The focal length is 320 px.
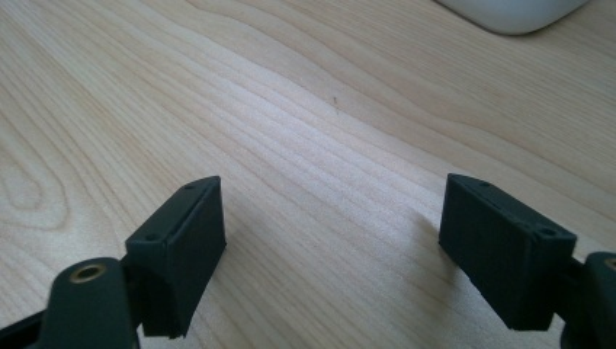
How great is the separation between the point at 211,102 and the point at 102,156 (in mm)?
46

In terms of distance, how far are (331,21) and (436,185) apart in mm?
100

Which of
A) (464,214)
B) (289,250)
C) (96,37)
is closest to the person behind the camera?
(464,214)

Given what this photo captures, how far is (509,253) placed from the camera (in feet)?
0.215

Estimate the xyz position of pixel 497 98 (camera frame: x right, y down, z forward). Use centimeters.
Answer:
(8.2, -3.3, 13.6)

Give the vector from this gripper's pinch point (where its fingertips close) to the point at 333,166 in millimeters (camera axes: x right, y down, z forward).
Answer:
(1, -9, 6)

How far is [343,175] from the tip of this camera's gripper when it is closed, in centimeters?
0.9

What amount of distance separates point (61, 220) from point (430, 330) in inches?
4.89

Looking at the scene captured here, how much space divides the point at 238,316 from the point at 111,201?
0.061 metres

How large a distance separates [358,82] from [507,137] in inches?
2.56

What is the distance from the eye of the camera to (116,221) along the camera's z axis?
0.350 ft

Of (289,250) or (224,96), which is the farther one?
(224,96)

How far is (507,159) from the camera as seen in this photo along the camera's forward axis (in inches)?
4.75

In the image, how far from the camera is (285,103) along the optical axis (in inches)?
5.26

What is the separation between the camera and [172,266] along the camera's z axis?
6.1 centimetres

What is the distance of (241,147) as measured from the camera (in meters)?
0.123

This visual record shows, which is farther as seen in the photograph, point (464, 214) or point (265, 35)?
point (265, 35)

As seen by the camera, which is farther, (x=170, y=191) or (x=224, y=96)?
(x=224, y=96)

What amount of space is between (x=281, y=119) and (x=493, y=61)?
104 mm

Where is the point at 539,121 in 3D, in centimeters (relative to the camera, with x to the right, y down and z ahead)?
(9.6, -2.2, 13.0)

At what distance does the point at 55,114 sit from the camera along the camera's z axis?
13.0cm

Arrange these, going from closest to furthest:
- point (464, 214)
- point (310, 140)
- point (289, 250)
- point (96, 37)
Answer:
point (464, 214) < point (289, 250) < point (310, 140) < point (96, 37)

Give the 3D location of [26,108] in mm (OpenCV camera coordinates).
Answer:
(-118, -28, 132)

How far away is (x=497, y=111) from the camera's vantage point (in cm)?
13.2

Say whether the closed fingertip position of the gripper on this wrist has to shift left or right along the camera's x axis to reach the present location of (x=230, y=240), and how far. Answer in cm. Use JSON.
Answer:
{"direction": "left", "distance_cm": 3.4}

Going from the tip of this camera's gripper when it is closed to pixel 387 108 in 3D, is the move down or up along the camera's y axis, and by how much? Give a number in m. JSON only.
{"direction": "up", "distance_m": 0.034}

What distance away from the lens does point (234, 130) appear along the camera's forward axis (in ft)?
0.415
